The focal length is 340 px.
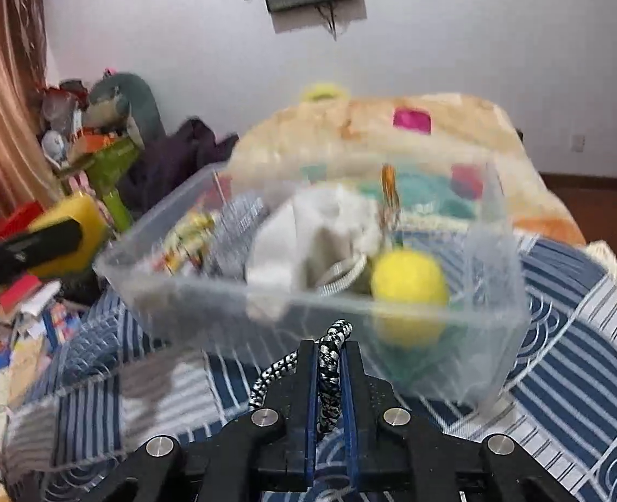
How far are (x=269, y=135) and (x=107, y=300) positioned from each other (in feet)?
1.964

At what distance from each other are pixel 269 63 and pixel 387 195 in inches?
58.09

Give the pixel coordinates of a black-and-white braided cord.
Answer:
[328,373]

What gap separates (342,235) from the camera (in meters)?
0.166

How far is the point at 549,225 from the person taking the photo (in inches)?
14.52

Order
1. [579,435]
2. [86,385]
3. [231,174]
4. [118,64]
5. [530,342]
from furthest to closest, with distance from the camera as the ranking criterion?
[118,64]
[231,174]
[86,385]
[530,342]
[579,435]

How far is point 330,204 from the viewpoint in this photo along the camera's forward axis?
7.25 inches

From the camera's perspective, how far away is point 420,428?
0.230ft

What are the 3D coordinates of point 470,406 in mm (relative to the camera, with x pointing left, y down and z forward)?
(-85, 81, 148)

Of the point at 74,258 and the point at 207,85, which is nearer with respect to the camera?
the point at 74,258

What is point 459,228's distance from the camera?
0.276 metres

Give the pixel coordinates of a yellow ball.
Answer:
(410, 280)

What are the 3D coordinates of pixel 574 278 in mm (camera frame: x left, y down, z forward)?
(-189, 16, 185)

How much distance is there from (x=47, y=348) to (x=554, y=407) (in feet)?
2.791

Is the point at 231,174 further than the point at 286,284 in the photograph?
Yes

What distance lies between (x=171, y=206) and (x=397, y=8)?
1388 mm

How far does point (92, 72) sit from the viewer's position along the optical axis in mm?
1503

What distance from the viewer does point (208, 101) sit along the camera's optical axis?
1550mm

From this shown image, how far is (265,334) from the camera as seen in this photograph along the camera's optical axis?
0.169 metres

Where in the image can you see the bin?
[502, 259]

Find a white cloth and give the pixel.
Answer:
(312,237)
